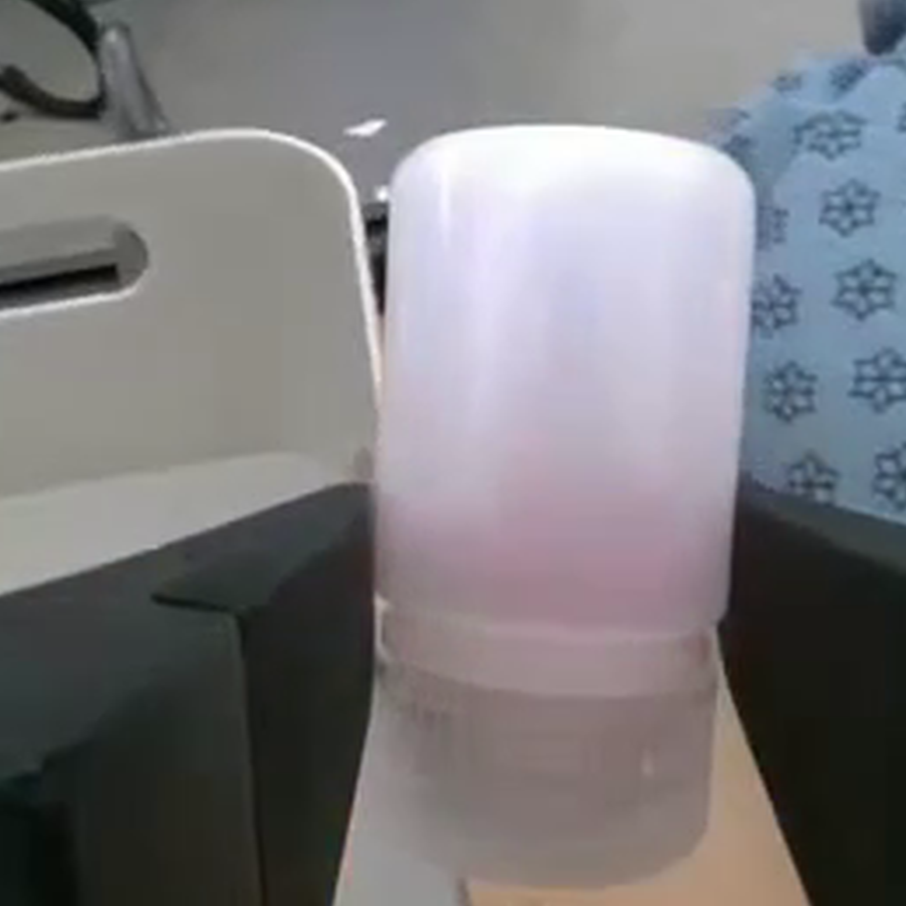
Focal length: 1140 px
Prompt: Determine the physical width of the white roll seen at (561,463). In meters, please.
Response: 0.030 meters.

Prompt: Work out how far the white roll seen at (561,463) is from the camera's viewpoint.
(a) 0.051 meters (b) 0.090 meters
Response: b

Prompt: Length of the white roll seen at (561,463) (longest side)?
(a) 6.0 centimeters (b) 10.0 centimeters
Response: a

